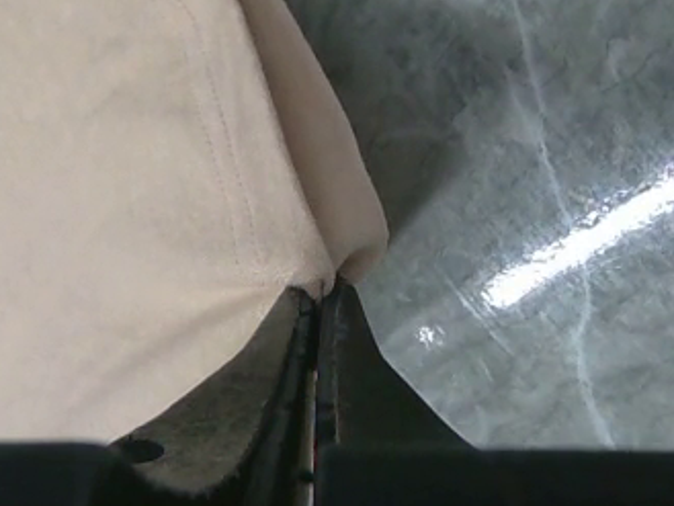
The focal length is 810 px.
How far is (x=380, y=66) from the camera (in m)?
0.183

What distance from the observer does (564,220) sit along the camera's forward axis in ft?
0.581

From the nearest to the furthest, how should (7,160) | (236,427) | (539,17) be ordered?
1. (236,427)
2. (539,17)
3. (7,160)

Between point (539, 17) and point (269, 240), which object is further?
point (269, 240)

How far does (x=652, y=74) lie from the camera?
150 mm

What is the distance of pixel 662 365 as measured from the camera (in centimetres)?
18.3

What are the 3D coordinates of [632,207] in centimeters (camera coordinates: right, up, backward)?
(6.2, 1.0, -16.7)

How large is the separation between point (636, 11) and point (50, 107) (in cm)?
18.1

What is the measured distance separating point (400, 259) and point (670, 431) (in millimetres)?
77

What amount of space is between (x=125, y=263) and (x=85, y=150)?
0.042 metres

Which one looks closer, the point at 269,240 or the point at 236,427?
the point at 236,427

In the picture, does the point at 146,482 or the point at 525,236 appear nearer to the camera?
the point at 146,482

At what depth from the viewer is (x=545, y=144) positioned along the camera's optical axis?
17.0 cm

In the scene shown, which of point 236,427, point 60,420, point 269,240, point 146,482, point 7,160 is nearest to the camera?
point 146,482

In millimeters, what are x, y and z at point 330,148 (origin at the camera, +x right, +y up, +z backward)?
(-1, 25, -190)

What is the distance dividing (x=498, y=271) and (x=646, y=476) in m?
0.163

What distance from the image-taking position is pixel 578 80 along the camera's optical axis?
159mm

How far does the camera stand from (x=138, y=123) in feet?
0.763

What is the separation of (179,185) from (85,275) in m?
0.077

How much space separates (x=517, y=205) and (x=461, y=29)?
42 millimetres

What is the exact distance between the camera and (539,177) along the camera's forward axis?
0.175 m

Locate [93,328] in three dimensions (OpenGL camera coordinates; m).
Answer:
(-0.092, -0.028, -0.309)

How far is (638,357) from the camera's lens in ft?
0.607
